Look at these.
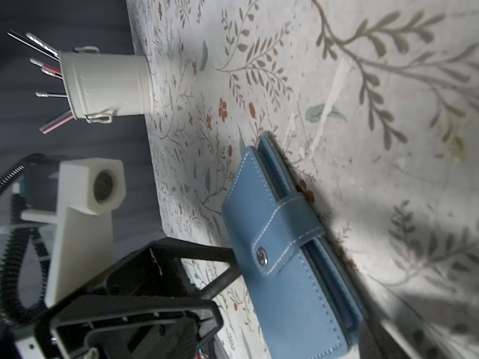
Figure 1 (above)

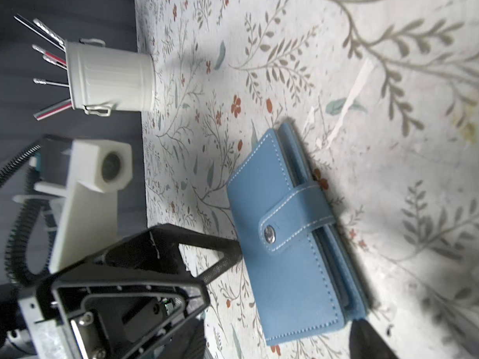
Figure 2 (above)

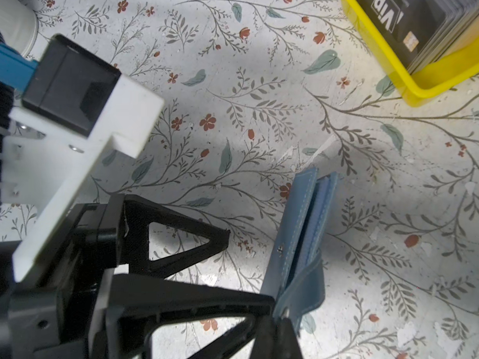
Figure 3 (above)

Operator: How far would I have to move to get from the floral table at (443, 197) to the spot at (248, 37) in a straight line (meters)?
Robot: 0.221
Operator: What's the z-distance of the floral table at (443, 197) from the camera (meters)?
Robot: 0.173
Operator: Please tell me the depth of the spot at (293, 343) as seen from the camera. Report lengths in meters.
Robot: 0.077
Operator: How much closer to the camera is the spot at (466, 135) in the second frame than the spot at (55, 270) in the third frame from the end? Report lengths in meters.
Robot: 0.094
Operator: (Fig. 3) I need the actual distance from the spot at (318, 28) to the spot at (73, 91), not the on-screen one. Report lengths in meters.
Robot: 0.212
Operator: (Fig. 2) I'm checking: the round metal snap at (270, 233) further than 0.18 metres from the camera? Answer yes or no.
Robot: No.
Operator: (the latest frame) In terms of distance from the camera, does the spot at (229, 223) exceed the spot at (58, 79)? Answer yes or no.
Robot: Yes.
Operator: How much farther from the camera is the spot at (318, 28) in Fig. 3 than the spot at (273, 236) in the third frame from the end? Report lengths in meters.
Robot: 0.114
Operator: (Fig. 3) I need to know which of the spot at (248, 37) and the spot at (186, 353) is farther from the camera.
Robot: spot at (248, 37)
